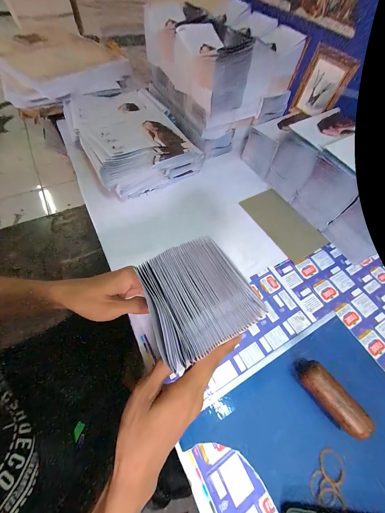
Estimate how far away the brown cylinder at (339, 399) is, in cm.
29.2
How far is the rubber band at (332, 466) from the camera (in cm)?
27.0
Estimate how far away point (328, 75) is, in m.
0.490
